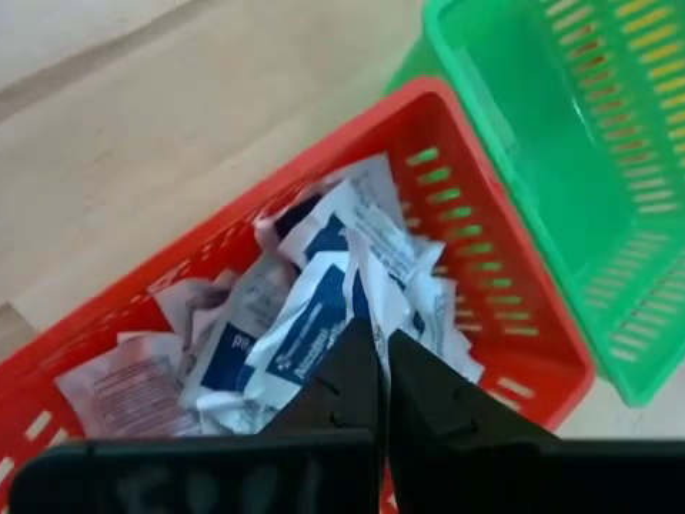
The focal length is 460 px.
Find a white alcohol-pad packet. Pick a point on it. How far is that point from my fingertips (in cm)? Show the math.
Where the fingertips would meet: pixel (380, 342), depth: about 11.0 cm
White alcohol-pad packet: pixel (259, 293), depth: about 13.2 cm
Forward = object depth - fingertip depth = 13.2 - 11.0 = 2.2 cm
Right of the fingertips: about -3.3 cm
Down from the fingertips: about -1.0 cm
Straight-line distance = sqrt(forward^2 + right^2 + down^2) = sqrt(2.2^2 + (-3.3)^2 + (-1.0)^2) = 4.1 cm
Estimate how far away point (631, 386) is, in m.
0.163
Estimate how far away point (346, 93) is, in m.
0.177
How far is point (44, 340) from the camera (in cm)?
9.4
